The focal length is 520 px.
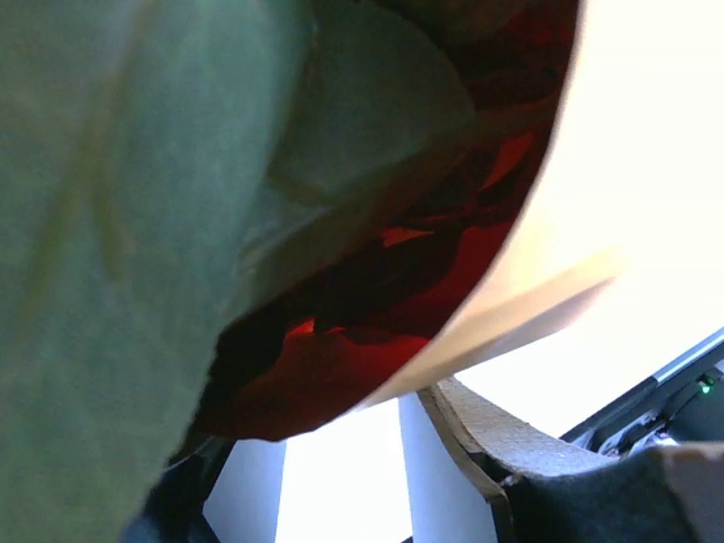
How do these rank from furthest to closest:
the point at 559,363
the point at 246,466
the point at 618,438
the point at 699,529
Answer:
the point at 618,438, the point at 559,363, the point at 246,466, the point at 699,529

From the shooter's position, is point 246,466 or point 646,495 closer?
point 646,495

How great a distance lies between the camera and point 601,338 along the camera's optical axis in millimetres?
285

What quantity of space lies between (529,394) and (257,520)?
0.699 ft

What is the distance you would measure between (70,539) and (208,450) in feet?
0.117

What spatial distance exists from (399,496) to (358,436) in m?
0.084

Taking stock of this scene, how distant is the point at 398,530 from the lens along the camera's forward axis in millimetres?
299

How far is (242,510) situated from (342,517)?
0.185 meters

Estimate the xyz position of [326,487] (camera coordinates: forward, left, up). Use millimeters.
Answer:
(219, 15, -94)

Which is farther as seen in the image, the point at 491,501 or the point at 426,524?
the point at 426,524

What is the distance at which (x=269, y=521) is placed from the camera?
110 mm

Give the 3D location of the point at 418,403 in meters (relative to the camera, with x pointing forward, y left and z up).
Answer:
(0.103, -0.011, -0.027)

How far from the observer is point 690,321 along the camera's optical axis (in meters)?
0.346

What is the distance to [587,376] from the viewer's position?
1.009ft

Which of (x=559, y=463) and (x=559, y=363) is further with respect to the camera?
(x=559, y=363)

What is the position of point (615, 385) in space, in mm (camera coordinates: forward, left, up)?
(348, -173, -77)

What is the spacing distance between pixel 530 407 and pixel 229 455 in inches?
9.78

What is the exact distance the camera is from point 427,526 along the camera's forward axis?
3.70 inches

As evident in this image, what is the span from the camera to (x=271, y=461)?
0.112 metres

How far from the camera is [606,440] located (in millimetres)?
387

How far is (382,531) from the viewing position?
0.945 feet

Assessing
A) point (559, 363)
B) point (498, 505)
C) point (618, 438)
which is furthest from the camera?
point (618, 438)
